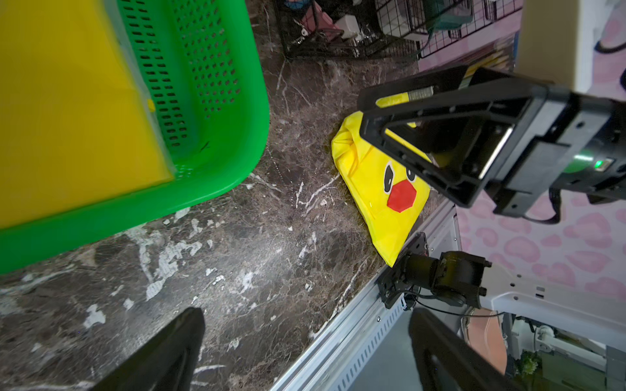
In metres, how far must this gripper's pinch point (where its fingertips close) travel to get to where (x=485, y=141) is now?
0.13

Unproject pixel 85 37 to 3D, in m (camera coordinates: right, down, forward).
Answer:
(-0.139, -0.093, 0.137)

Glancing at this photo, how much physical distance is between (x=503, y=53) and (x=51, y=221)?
21.90 inches

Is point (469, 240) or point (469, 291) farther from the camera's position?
point (469, 240)

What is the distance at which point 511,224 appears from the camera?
2.015 feet

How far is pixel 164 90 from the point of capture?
0.726ft

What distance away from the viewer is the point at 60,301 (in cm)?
18.0

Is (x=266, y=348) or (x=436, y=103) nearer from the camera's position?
(x=436, y=103)

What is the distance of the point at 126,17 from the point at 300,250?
30.7 centimetres

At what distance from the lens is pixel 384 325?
1.524 feet

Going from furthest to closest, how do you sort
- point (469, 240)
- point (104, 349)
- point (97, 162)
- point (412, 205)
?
point (469, 240) → point (412, 205) → point (104, 349) → point (97, 162)

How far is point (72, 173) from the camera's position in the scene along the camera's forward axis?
13.2cm

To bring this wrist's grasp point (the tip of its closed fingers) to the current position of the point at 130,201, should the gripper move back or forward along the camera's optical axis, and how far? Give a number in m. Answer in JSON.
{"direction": "forward", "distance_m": 0.043}

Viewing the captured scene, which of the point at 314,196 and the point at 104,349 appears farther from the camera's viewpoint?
the point at 314,196

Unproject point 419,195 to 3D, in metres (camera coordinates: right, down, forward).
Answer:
(0.263, 0.002, 0.514)

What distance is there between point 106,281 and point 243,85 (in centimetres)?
20.4

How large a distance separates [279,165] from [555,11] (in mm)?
260

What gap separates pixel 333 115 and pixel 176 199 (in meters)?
0.29

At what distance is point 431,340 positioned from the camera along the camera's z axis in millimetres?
84

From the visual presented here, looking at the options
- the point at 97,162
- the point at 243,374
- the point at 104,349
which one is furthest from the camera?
the point at 243,374

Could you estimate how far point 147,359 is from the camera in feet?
0.21

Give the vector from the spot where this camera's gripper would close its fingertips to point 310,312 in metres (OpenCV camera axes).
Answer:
(0.005, 0.122, 0.247)

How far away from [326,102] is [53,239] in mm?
337

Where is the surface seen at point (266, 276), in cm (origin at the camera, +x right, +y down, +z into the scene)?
(-5.4, 10.4, 29.5)

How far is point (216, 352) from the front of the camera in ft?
0.84

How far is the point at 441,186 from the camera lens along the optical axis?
0.14m

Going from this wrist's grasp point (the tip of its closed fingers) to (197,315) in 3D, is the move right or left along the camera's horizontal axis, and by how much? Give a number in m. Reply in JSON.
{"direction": "left", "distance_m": 0.044}
